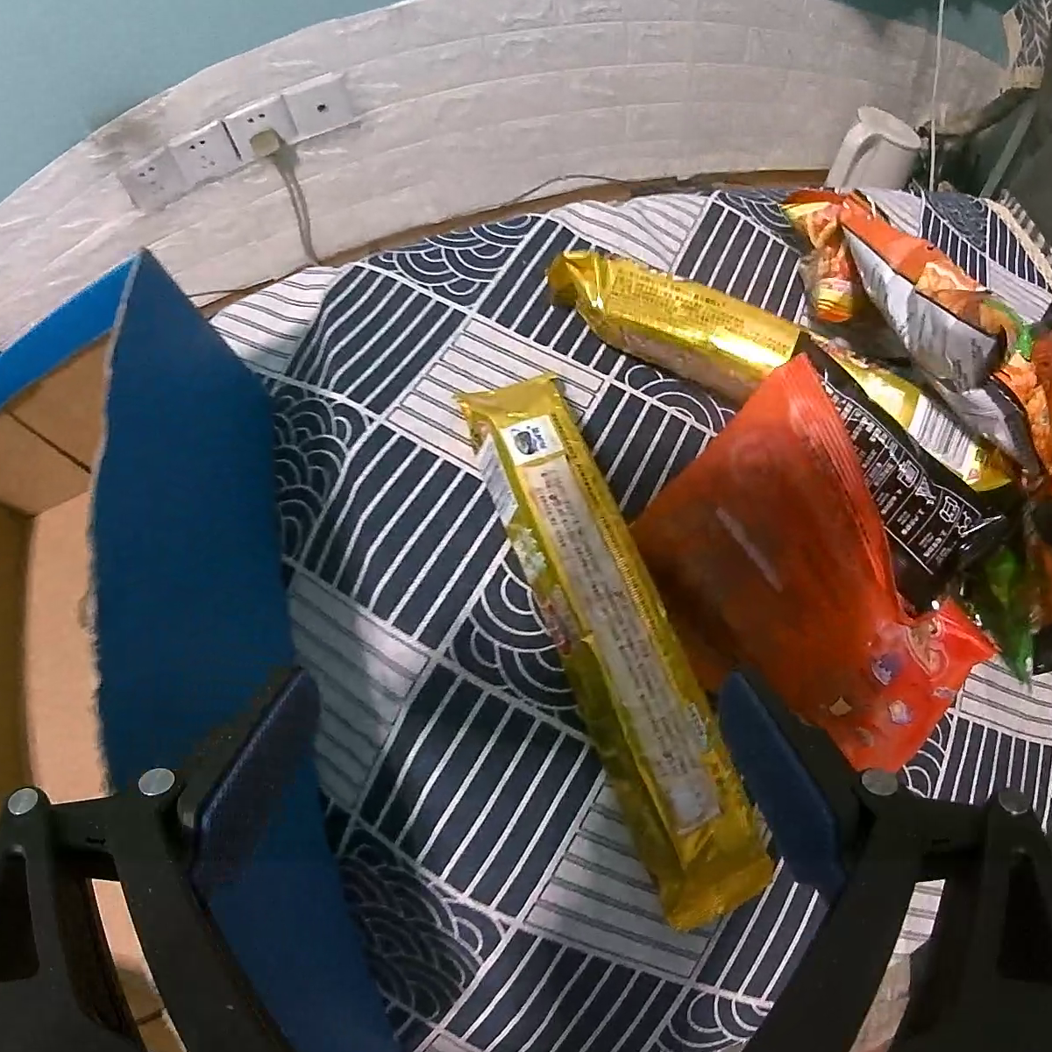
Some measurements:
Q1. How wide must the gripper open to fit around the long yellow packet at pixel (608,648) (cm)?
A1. About 3.9 cm

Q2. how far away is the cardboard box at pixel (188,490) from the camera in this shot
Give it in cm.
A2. About 14.9 cm

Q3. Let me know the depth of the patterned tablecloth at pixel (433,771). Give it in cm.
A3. About 17.3 cm

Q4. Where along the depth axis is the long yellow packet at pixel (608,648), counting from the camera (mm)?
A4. About 167 mm

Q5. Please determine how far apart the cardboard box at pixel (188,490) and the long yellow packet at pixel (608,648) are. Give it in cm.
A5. About 14.5 cm

